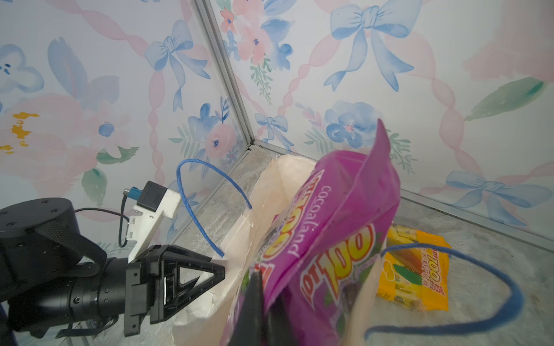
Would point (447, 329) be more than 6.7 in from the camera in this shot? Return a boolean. true
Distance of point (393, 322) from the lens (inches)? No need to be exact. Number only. 15
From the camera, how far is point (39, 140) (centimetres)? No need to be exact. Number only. 35
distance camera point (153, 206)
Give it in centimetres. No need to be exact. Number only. 23
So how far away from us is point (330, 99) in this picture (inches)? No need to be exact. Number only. 20
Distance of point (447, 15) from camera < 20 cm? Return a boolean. false
